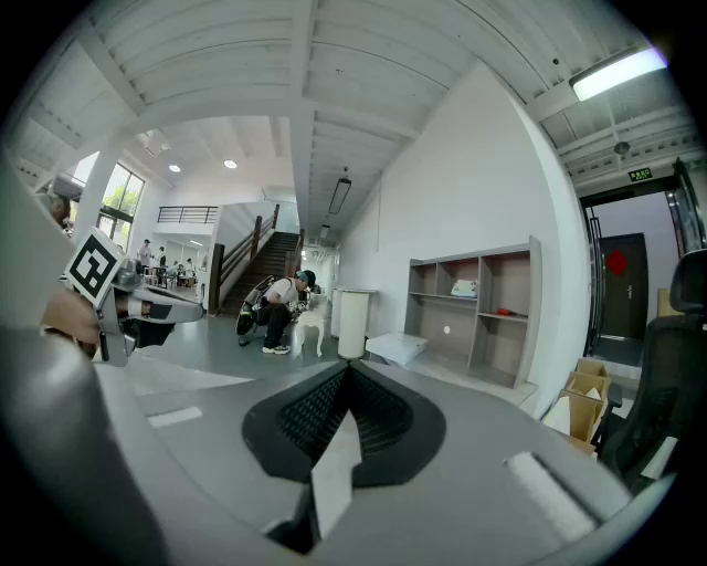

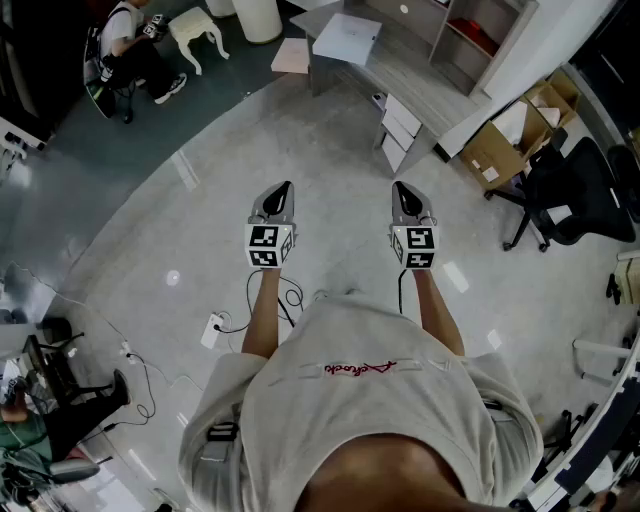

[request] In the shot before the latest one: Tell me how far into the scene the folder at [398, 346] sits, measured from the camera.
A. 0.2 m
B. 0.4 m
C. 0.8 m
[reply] C. 0.8 m
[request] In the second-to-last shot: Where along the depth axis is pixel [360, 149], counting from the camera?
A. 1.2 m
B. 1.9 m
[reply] B. 1.9 m
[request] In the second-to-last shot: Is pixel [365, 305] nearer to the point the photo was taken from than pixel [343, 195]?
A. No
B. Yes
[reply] B. Yes
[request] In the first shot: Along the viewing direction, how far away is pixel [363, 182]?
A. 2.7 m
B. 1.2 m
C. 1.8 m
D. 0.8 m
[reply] A. 2.7 m
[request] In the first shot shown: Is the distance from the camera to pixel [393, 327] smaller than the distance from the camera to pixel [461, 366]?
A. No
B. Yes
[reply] A. No
